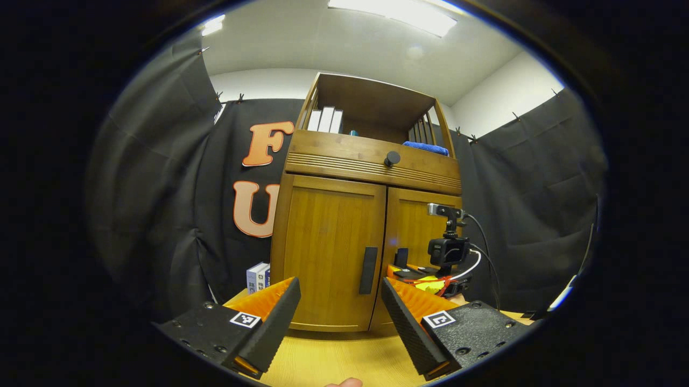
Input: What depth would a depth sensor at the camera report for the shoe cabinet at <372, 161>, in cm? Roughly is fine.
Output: Approximately 47 cm
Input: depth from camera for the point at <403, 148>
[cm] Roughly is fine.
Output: Approximately 50 cm
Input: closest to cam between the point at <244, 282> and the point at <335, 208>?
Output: The point at <335, 208>
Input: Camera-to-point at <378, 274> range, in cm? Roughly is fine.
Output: Approximately 41 cm
